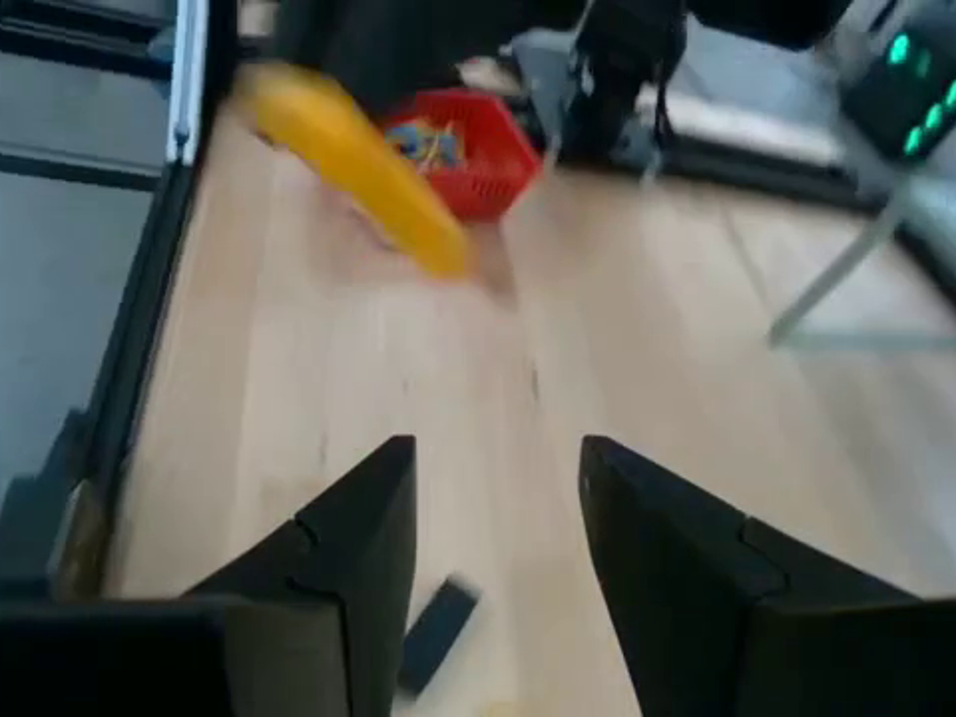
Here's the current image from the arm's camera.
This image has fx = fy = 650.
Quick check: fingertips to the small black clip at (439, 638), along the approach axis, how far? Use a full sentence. Projected onto the approach axis, the distance from the fingertips to the small black clip at (439, 638) comes to 5.5 inches.
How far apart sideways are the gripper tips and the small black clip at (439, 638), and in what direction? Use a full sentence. For the fingers to line up with the small black clip at (439, 638), the hand should shift 0.5 inches left.
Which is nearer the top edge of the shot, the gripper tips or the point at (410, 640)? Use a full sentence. The gripper tips are nearer the top of the shot than the point at (410, 640).
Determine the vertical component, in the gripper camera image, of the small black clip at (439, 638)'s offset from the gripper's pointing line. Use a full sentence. In the gripper's frame, the small black clip at (439, 638) sits relative to its pointing line, up or down, at 6.8 inches down.
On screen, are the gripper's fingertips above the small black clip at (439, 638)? Yes.
